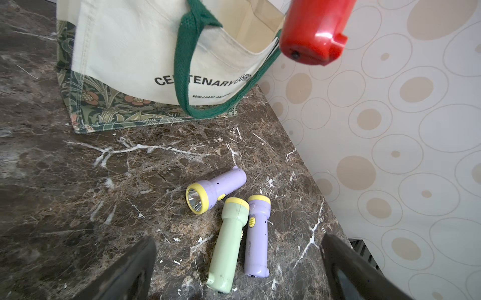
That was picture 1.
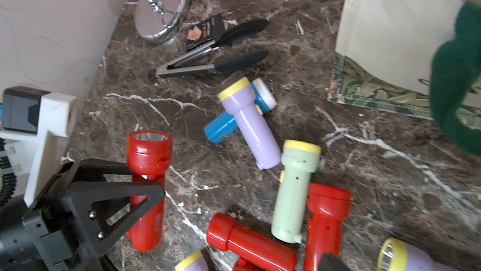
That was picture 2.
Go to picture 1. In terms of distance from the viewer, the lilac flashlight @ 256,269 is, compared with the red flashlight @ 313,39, farther.
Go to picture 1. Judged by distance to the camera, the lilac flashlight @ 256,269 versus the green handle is farther.
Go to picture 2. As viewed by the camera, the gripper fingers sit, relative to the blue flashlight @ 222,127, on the left.
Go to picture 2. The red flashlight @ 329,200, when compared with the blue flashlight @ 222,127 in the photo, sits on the right.
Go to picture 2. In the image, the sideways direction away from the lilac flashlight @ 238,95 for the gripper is left.
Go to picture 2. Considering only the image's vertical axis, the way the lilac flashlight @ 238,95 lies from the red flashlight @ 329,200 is up.
